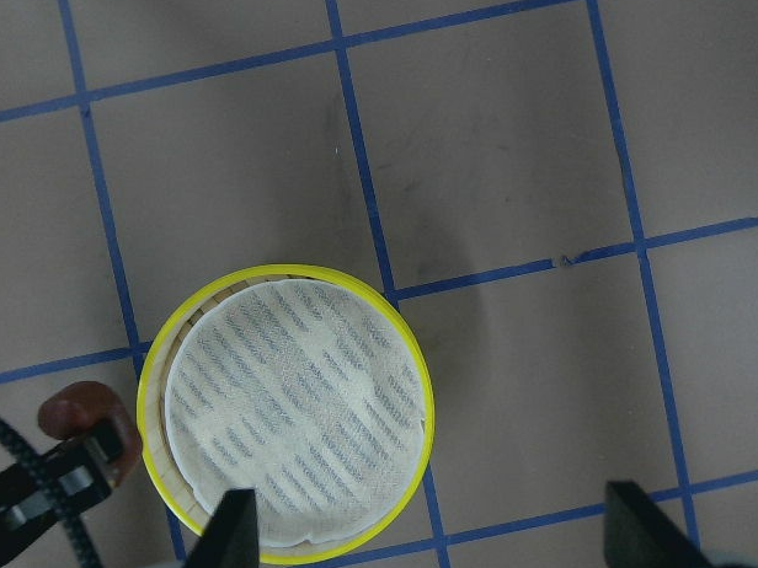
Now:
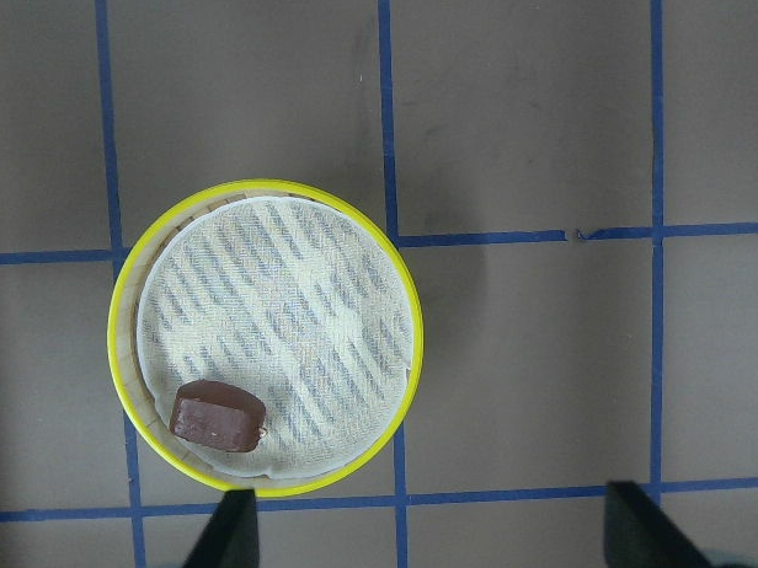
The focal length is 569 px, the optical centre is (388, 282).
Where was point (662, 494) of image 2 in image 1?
[693, 496]
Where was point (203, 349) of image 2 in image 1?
[230, 432]
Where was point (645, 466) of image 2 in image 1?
[671, 471]
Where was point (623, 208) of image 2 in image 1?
[602, 229]
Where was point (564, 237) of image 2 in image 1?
[552, 265]
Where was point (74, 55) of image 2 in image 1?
[70, 175]
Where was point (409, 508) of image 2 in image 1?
[449, 548]
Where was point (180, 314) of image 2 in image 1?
[204, 402]
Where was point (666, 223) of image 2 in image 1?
[646, 235]
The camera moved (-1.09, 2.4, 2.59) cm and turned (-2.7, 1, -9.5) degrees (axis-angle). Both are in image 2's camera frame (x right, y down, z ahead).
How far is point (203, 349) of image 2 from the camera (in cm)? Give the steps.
Match in image 1: (230, 432)
Lens distortion: small
Without the rotation = (230, 432) rotated by (2.7, -1, 9.5) degrees = (201, 376)
Parallax in y = 376 - 349 = 27 px
Pixels from centre = 376 - 282 = 94 px
Depth = (focal length × move down - pixels from centre × move ahead) / parallax = (569 × 2.4 - 94 × 2.59) / 27 = (1365.6 - 243.46) / 27 = 1122.14 / 27 = 41.6 cm
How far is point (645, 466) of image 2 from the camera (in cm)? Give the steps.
Match in image 1: (671, 471)
Lens distortion: small
Without the rotation = (671, 471) rotated by (2.7, -1, 9.5) degrees = (622, 482)
Parallax in x = 622 - 645 = -23 px
Pixels from centre = 622 - 388 = 234 px
Depth = (focal length × move right - pixels from centre × move ahead) / parallax = (569 × (-1.09) - 234 × 2.59) / (-23) = (-620.21 - 606.06) / (-23) = -1226.27 / (-23) = 53.3 cm
